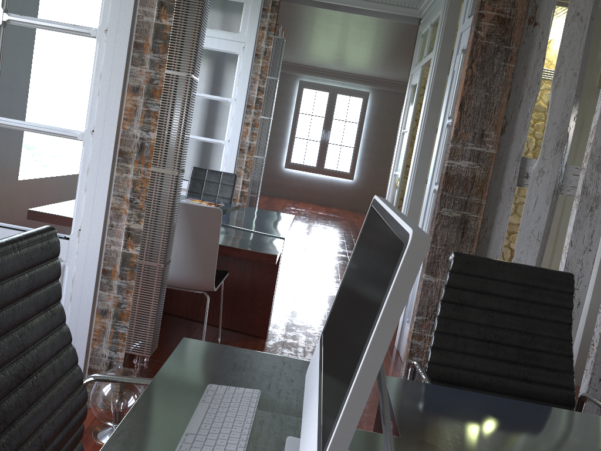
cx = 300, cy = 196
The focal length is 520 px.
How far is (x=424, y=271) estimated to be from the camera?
207cm

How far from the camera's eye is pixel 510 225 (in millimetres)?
5556

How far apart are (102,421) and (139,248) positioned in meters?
0.68

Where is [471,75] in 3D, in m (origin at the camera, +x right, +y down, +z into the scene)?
(0.65, -0.46, 1.98)

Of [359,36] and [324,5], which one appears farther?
[359,36]

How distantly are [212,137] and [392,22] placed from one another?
281 cm

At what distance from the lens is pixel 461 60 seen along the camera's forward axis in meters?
3.33

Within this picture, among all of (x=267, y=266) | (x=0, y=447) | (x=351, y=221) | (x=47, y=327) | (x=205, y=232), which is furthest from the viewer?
(x=351, y=221)

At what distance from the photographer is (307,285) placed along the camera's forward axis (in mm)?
4894

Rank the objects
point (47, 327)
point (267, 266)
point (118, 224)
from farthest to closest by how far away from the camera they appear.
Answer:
point (267, 266) → point (118, 224) → point (47, 327)

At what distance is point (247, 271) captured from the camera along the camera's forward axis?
3399mm

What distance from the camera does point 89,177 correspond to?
2.19 meters

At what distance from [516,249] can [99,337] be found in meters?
1.78

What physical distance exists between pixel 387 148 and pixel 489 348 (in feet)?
33.5

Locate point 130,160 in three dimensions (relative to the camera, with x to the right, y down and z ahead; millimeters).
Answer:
(-710, -151, 2163)

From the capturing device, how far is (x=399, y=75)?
10601 millimetres

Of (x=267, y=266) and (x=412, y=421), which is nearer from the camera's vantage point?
(x=412, y=421)

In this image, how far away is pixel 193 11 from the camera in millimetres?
2070

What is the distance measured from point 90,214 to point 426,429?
1643 mm

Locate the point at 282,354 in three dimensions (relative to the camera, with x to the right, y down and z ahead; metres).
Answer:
(-0.11, 0.98, 3.20)

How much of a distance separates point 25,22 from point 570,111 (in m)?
2.23

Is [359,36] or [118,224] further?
[359,36]

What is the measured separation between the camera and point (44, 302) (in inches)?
43.0
